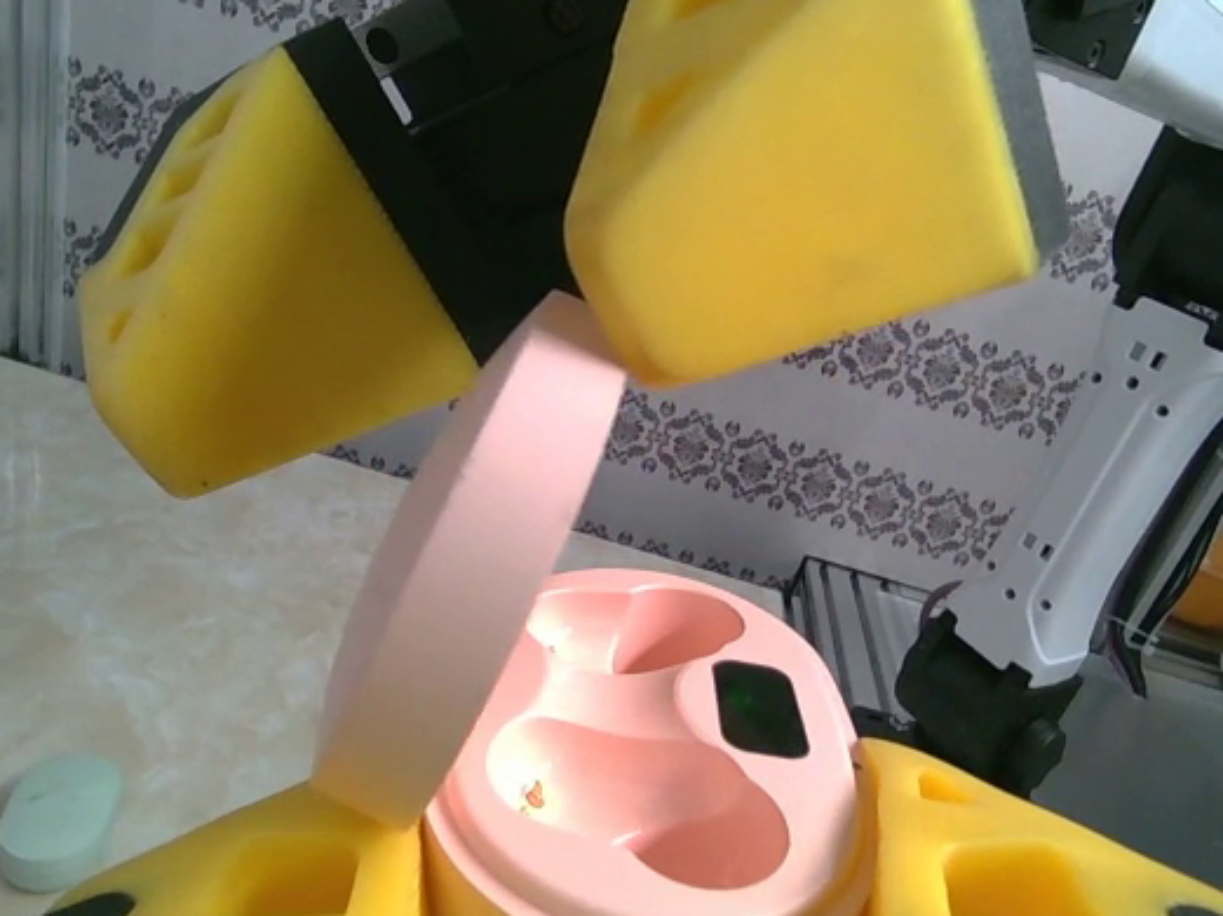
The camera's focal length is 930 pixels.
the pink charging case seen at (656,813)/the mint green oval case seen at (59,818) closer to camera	pink charging case
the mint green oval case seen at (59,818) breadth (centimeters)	4
